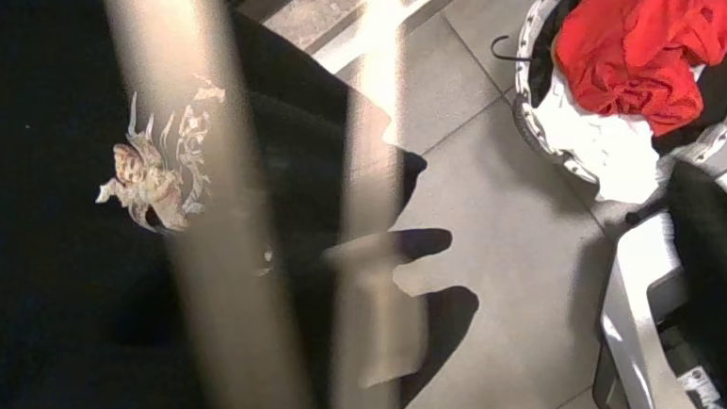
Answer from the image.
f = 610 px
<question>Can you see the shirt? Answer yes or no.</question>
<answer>Yes</answer>
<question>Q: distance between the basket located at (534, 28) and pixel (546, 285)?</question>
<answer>21.6 in</answer>
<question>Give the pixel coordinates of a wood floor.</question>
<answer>Not found</answer>
